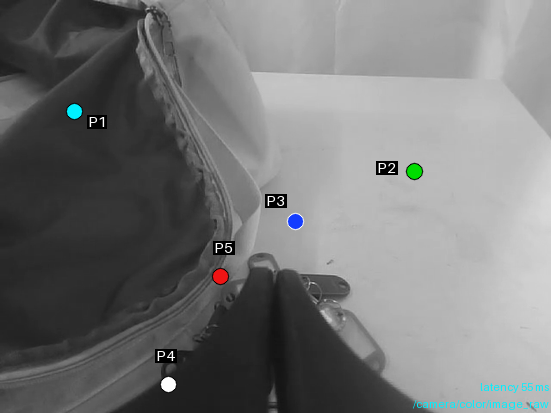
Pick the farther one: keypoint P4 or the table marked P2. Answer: The more distant is the table marked P2.
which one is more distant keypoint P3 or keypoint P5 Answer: Keypoint P3 is farther.
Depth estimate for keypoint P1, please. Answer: It's 28.3 cm away.
